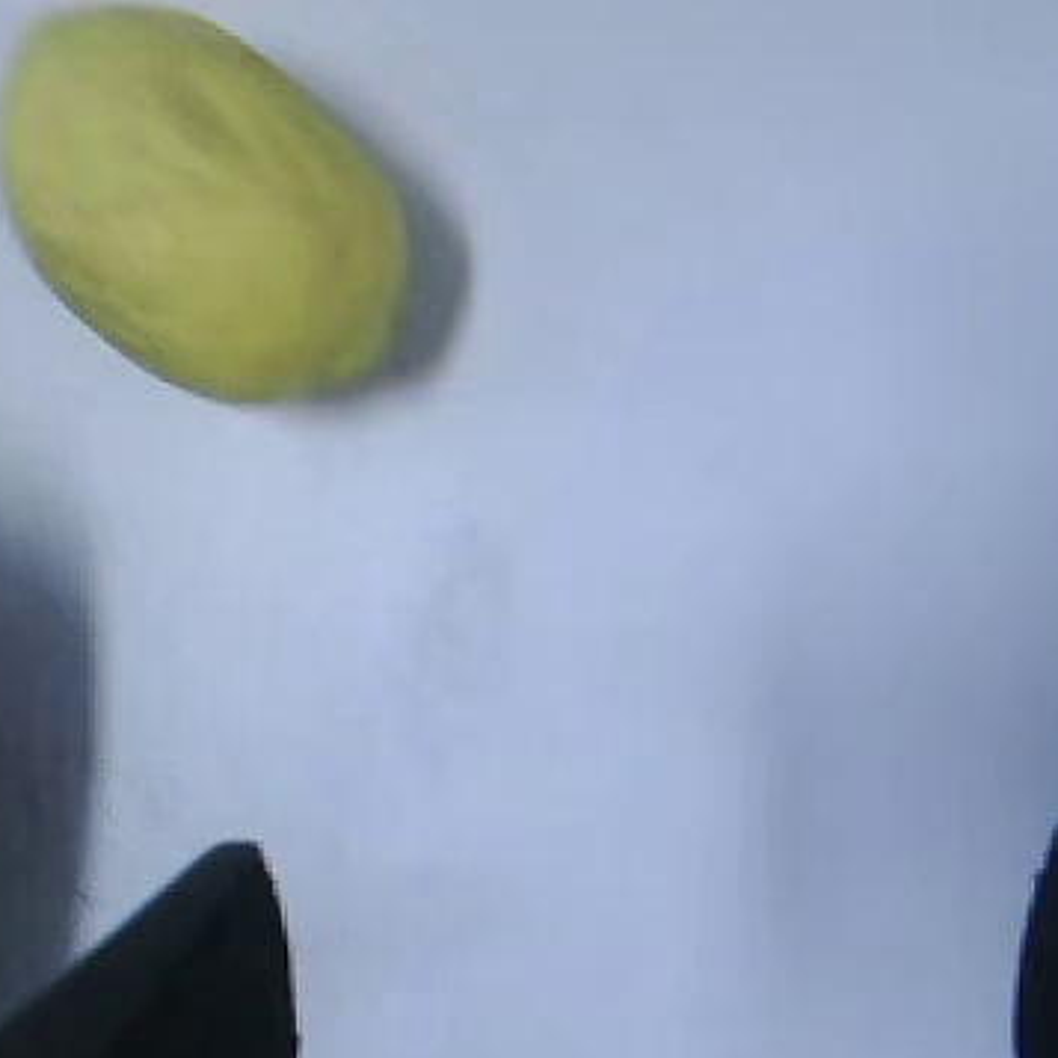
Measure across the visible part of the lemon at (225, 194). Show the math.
Actual span ≈ 5.4 cm
Endpoints: (107, 341), (309, 93)
Apparent span = √((309 − 107)² + (341 − 93)²) = 320 px
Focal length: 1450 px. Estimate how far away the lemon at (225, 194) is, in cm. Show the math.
Distance from the camera = focal length × actual span / apparent span = 1450 × 5.4 / 320 = 24.5 cm
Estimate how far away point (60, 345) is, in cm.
29.2
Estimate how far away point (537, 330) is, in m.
0.29
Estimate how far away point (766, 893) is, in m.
0.31
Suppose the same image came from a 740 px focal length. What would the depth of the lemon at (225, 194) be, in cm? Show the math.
Distance from the camera = focal length × actual span / apparent span = 740 × 5.4 / 320 = 12.5 cm
